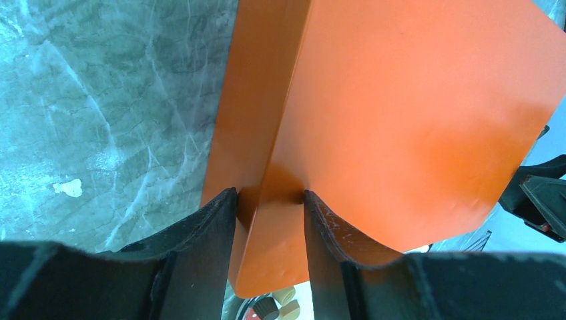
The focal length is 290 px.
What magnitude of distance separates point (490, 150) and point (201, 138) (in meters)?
0.243

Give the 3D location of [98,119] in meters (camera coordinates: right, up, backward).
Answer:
(-0.090, 0.021, -0.140)

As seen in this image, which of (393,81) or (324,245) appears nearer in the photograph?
(324,245)

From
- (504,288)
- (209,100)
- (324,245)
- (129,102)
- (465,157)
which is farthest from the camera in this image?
(465,157)

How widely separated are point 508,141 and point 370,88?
0.679ft

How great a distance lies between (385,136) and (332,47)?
0.066 meters

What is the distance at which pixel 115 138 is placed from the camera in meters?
0.149

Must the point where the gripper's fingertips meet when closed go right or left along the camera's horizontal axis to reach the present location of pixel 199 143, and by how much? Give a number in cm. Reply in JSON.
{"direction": "left", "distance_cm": 4.4}

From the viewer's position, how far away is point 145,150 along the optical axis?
0.525 ft

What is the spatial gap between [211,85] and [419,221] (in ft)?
0.633

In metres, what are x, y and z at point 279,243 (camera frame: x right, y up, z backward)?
(-0.001, -0.044, -0.155)

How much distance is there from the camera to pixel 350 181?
0.537ft

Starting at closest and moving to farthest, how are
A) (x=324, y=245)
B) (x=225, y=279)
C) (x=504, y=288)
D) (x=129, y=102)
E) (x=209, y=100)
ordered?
(x=504, y=288)
(x=324, y=245)
(x=225, y=279)
(x=129, y=102)
(x=209, y=100)

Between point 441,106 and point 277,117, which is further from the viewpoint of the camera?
point 441,106

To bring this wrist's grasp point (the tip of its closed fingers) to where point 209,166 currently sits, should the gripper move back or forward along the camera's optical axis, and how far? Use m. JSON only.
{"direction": "forward", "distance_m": 0.032}

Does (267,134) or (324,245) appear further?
(267,134)

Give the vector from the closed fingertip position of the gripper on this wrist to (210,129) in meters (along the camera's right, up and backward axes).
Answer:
(-0.038, 0.037, -0.027)

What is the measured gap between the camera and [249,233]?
0.141m

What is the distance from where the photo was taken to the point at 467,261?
1.31 inches

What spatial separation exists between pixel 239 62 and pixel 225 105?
25mm

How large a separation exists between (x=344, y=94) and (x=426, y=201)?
5.55 inches

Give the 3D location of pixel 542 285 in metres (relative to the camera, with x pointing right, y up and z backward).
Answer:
(0.029, -0.014, -0.032)

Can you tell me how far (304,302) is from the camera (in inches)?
13.54

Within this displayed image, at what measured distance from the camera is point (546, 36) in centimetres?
21.0

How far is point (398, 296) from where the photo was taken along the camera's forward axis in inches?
1.41

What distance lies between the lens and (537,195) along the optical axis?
0.292 meters

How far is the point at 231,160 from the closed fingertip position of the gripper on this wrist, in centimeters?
2.9
